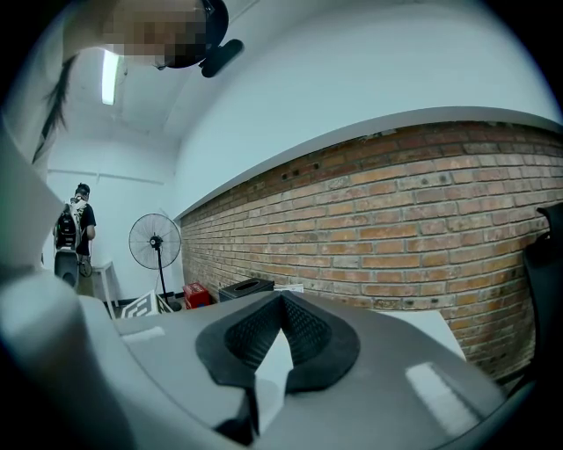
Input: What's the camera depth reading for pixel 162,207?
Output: 2.00 m
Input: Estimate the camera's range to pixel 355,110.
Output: 0.39 m
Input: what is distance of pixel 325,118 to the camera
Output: 0.47 m
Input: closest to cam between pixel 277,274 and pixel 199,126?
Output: pixel 277,274
